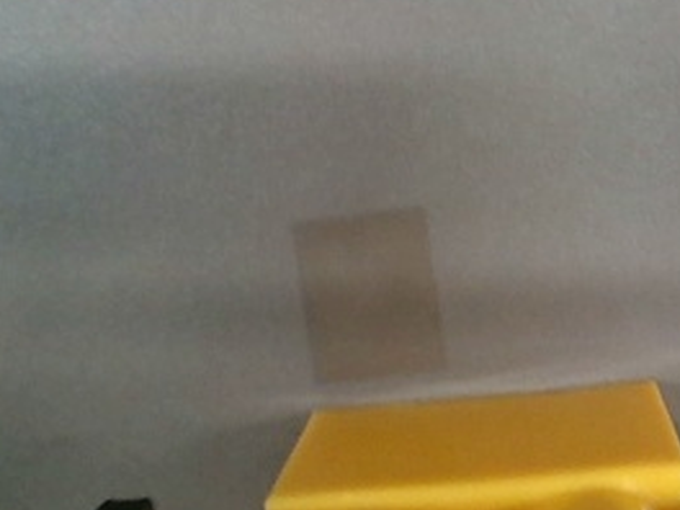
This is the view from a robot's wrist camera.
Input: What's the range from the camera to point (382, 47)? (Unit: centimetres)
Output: around 17.2 centimetres
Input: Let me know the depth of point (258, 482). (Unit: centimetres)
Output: around 19.0 centimetres
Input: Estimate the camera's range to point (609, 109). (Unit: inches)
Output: around 6.6 inches
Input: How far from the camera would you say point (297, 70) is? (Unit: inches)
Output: around 6.9 inches
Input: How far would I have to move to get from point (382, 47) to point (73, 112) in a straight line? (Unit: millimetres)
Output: around 55 millimetres
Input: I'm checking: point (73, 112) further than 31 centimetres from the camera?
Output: no
